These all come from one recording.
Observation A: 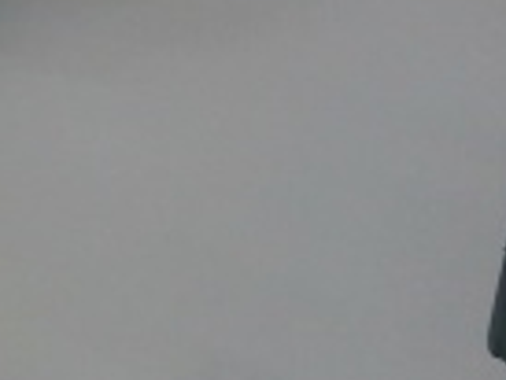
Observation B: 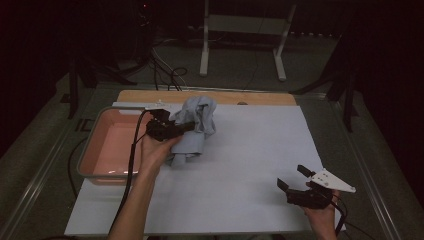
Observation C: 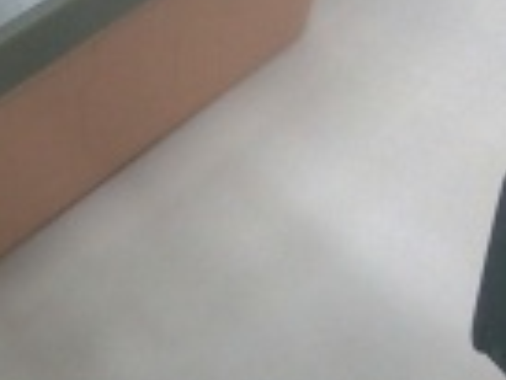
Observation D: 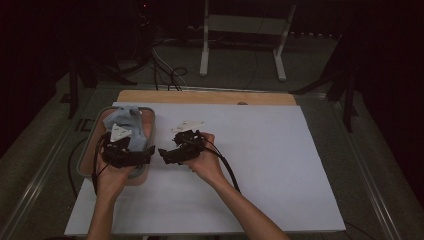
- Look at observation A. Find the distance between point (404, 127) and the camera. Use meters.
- The depth is 0.285 meters.
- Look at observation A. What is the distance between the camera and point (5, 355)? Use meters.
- I'd say 0.200 meters.
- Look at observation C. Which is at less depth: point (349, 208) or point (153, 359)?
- Point (153, 359).
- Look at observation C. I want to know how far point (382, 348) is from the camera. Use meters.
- Around 0.224 meters.
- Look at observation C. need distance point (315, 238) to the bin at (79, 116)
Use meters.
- Roughly 0.080 meters.
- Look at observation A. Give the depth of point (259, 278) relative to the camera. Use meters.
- Roughly 0.228 meters from the viewpoint.
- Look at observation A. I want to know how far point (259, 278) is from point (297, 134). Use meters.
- They're about 0.067 meters apart.
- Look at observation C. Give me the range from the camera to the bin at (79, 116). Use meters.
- Its depth is about 0.202 meters.
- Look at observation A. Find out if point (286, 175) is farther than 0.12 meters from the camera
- Yes
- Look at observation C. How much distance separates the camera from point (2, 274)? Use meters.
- Point (2, 274) sits about 0.224 meters away.
